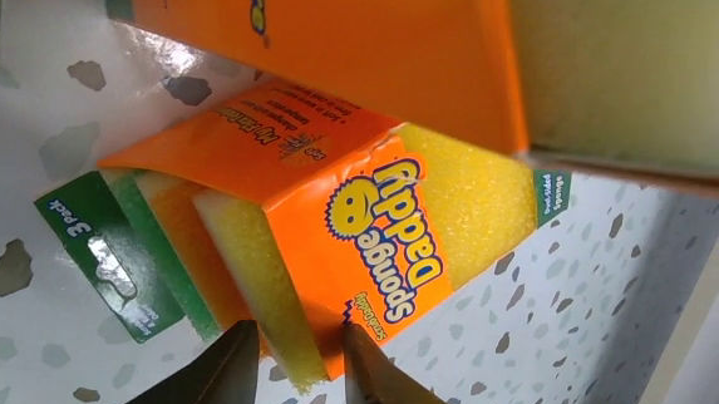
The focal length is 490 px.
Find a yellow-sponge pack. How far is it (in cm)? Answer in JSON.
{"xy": [344, 212], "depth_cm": 12.4}
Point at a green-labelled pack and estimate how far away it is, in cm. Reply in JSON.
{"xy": [82, 211], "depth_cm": 15.5}
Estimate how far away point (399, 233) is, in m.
0.138
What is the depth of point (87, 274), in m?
0.165
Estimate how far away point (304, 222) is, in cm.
11.8
